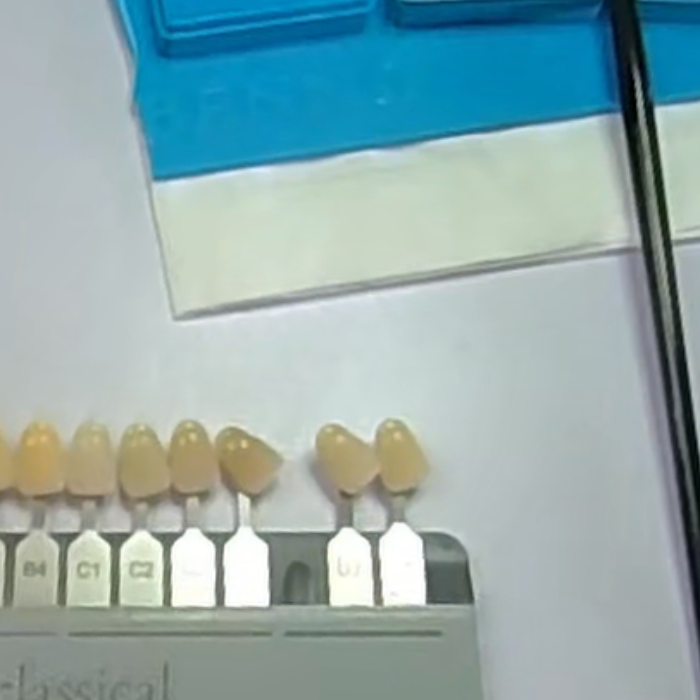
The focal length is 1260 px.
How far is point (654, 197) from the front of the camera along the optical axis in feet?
0.761

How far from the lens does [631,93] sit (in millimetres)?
237

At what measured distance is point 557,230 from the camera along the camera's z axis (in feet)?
0.769

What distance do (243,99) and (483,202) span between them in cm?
4.8

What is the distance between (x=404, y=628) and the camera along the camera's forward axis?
20.7 cm

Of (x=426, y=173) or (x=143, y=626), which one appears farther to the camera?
(x=426, y=173)

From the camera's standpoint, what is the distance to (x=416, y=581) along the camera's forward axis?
212 millimetres

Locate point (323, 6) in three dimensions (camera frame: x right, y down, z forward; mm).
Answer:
(-5, -64, 231)

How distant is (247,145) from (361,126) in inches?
0.86

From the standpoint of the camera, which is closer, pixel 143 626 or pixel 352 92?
pixel 143 626

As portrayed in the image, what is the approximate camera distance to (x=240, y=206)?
0.226 m

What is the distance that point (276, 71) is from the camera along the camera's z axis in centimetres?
23.4

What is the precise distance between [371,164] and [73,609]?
9.6 cm

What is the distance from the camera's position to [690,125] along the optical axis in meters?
0.246

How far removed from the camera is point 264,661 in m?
0.201

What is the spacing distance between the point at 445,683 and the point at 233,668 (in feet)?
0.108

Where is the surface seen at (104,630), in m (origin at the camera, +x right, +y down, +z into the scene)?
(-0.039, 0.044, 0.200)

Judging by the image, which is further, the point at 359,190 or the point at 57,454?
the point at 359,190

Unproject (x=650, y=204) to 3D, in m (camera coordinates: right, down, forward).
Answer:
(0.053, -0.027, 0.232)

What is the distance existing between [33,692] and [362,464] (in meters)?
0.063
